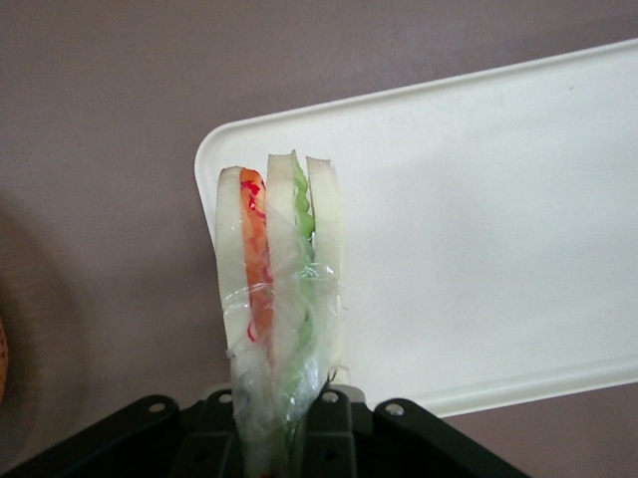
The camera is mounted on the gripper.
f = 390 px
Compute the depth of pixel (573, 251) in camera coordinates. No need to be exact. 31cm
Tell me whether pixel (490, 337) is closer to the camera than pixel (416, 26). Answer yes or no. no
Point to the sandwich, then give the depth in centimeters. (280, 288), 13cm
